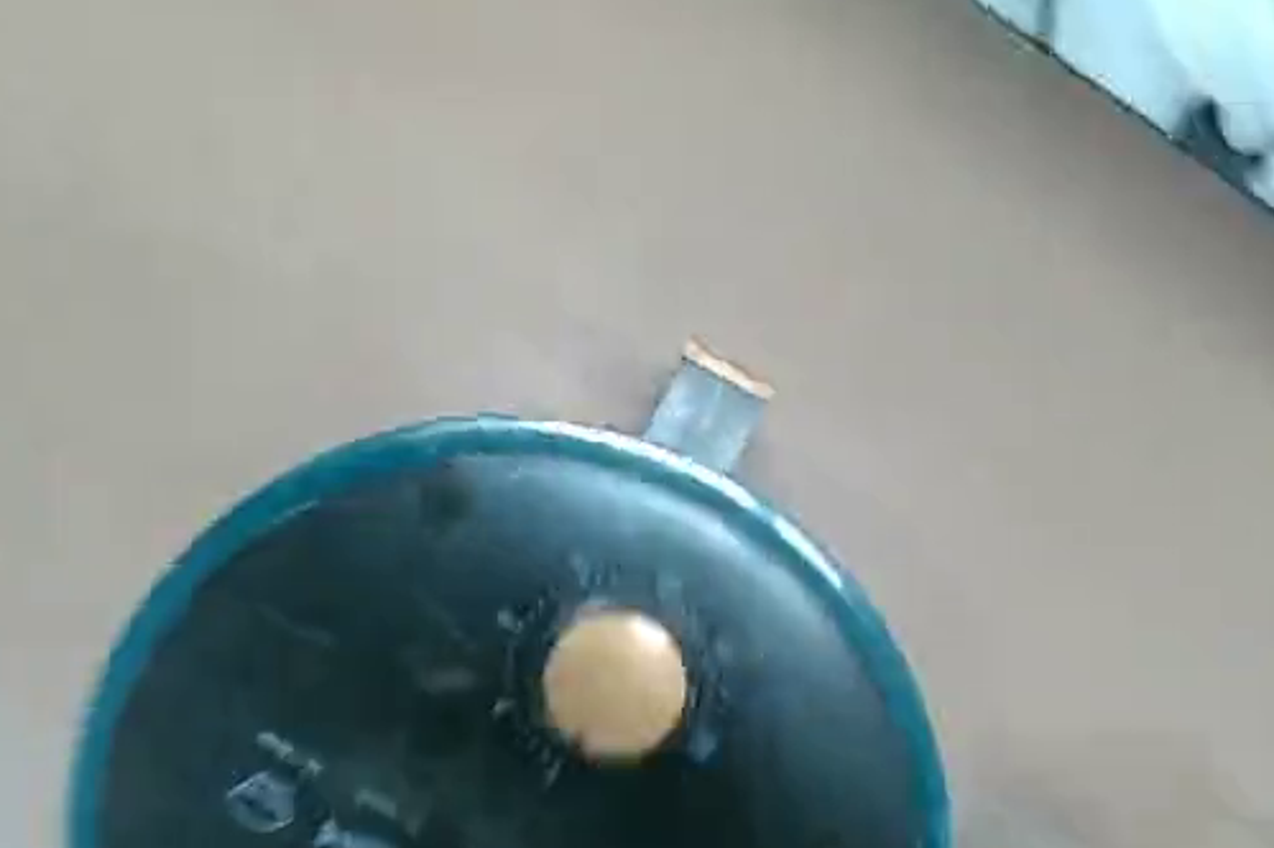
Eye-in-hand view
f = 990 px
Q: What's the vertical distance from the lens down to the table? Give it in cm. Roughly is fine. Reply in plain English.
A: It's 48 centimeters up.
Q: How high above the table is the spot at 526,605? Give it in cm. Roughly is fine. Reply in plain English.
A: It's 26 centimeters up.
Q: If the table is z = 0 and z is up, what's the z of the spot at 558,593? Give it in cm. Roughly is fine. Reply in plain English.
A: Its height is 26 centimeters.
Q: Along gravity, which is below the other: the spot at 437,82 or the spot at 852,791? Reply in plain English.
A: It's the spot at 437,82.
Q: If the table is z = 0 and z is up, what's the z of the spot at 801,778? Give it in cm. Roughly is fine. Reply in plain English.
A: Its height is 26 centimeters.
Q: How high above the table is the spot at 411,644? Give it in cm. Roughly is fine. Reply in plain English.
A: Its height is 26 centimeters.
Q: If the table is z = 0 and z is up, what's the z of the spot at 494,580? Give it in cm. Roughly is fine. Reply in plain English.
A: Its height is 26 centimeters.
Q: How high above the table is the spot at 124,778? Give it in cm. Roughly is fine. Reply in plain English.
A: It's 26 centimeters up.
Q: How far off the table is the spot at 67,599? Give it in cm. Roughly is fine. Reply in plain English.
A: It's 0 centimeters up.
